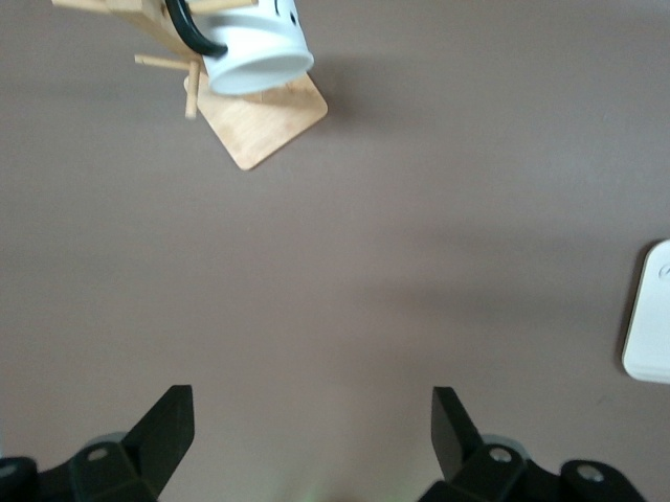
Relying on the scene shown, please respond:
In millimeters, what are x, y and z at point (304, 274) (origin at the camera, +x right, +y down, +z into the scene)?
(-54, 30, 641)

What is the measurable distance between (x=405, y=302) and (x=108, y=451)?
557 millimetres

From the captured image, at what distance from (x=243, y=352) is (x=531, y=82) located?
60.2 centimetres

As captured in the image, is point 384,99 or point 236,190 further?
point 236,190

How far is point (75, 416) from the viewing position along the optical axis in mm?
715

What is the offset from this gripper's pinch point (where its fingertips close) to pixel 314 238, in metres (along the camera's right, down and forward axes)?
(-0.026, -0.088, 0.466)

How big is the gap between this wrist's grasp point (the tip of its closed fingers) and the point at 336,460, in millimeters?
605

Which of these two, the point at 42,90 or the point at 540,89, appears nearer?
the point at 540,89

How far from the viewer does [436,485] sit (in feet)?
0.281

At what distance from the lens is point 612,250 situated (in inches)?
23.69

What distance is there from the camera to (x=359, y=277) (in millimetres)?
636

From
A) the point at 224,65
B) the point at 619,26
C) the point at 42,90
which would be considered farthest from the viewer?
the point at 42,90

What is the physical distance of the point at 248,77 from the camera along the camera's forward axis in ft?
1.160

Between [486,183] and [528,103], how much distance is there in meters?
0.125

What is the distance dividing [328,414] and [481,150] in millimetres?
487

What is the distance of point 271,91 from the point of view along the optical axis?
59.0 cm

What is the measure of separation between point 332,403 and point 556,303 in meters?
0.390

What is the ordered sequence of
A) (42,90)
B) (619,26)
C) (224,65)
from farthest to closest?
(42,90) > (619,26) > (224,65)

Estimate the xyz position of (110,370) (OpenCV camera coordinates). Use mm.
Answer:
(-393, 199, 695)

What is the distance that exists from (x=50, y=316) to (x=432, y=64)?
2.419ft

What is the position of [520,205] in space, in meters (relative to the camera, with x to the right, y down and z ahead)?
(0.271, -0.074, 0.600)

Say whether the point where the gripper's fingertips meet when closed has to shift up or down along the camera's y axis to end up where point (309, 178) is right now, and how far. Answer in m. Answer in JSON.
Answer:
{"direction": "up", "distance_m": 0.179}

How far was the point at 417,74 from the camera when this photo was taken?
57.9 cm

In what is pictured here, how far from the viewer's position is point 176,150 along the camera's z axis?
2.041 ft

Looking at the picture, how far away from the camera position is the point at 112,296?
671mm

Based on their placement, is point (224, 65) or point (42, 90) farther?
point (42, 90)

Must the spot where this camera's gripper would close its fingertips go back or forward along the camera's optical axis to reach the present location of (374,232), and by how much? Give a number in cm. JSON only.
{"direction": "forward", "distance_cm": 45.8}
